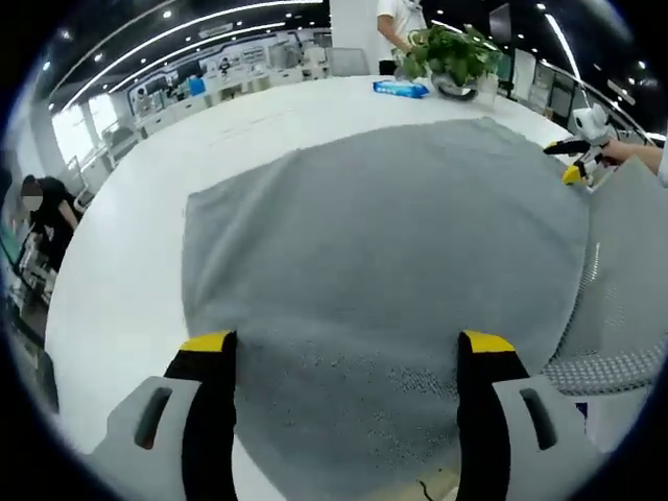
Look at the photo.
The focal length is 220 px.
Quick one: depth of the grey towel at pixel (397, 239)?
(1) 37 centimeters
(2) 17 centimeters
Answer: 2
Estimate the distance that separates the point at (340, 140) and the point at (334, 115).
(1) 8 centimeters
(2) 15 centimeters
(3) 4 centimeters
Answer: 2
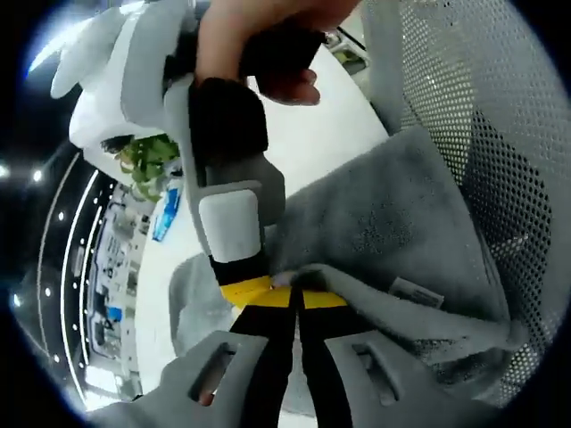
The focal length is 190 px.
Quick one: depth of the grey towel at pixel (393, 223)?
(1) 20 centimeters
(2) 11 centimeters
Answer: 2
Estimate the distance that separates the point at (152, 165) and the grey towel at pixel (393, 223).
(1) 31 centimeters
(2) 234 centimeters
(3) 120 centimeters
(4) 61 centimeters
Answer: 4
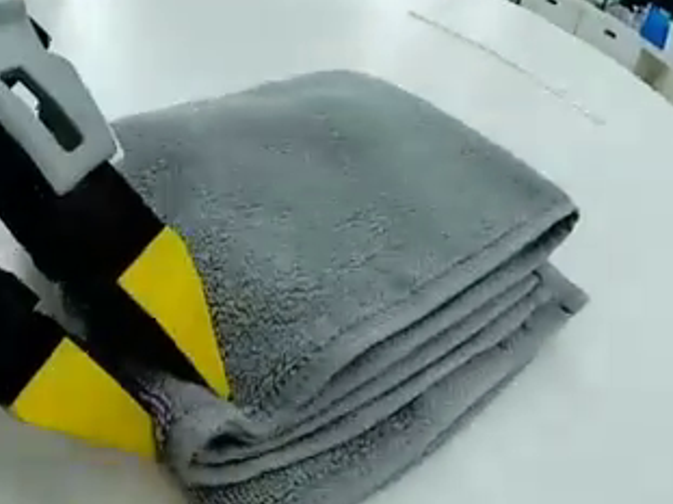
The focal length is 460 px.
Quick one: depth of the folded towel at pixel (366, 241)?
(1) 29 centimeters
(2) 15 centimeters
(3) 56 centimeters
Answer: 2
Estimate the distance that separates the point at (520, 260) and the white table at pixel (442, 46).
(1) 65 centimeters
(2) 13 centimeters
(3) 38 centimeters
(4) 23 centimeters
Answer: 3
